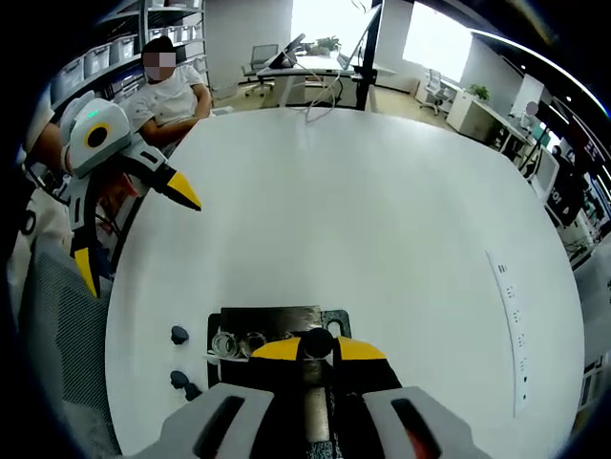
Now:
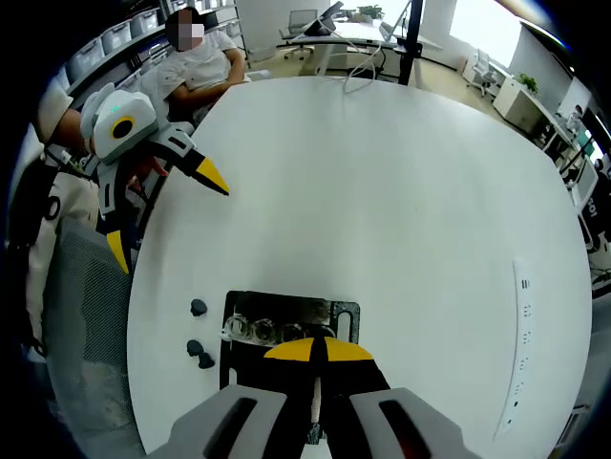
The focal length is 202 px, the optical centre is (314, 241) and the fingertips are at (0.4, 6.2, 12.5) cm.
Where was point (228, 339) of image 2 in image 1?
[215, 362]
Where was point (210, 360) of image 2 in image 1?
[197, 391]
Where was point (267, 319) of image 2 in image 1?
[257, 333]
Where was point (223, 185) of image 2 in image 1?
[195, 200]
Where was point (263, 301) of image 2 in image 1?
[250, 317]
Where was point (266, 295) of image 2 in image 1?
[253, 310]
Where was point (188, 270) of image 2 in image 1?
[165, 296]
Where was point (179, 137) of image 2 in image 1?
[150, 151]
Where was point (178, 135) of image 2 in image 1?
[149, 149]
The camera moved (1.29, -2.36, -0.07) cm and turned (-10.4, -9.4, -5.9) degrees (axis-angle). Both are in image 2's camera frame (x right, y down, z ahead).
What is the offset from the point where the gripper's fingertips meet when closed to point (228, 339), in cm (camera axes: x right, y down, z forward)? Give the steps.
In image 1: (215, 362)
Lens distortion: too large to triangulate
Estimated depth ≈ 14.5 cm
Right of the camera ≈ -7.2 cm
Down from the camera ≈ 8.2 cm
Offset = (right, down, depth) - fingertips = (-7.2, 8.2, 14.5) - (0.4, 6.2, 12.5) = (-7.6, 2.0, 2.0) cm
Between the fingers? no
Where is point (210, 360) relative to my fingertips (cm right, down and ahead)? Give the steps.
In image 1: (197, 391)
Lens distortion: too large to triangulate
Estimated depth ≈ 16.8 cm
Right of the camera ≈ -11.1 cm
Down from the camera ≈ 12.7 cm
Offset = (right, down, depth) - fingertips = (-11.1, 12.7, 16.8) - (0.4, 6.2, 12.5) = (-11.5, 6.5, 4.3) cm
Between the fingers? no
